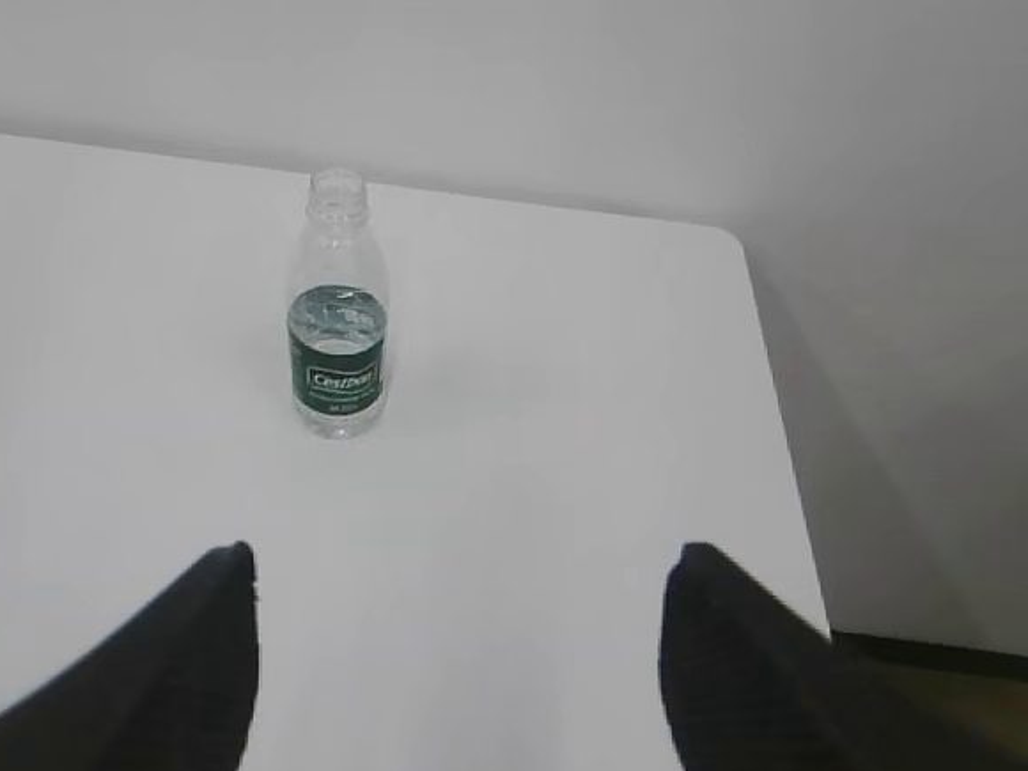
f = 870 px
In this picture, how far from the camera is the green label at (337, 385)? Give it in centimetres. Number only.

51.3

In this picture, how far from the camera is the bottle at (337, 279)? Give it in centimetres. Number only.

46.8

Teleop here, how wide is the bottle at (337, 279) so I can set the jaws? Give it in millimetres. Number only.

56

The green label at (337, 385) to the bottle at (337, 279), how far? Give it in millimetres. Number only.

73

